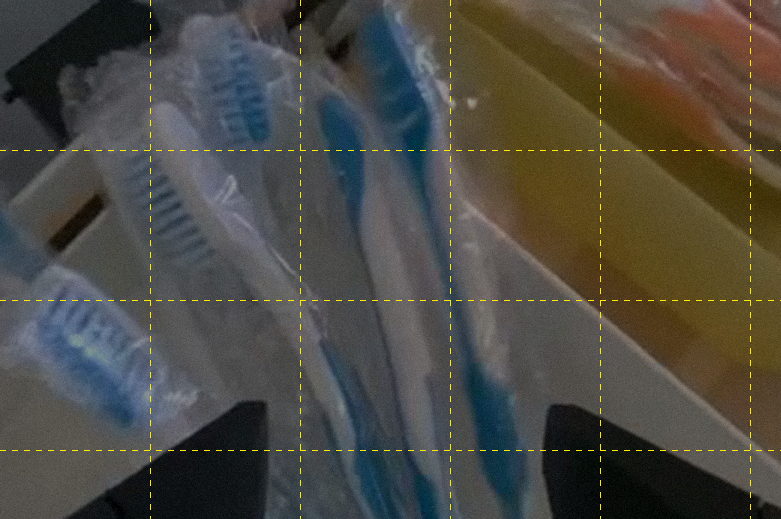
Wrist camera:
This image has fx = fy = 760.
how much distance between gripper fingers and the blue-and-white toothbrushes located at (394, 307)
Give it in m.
0.044m.

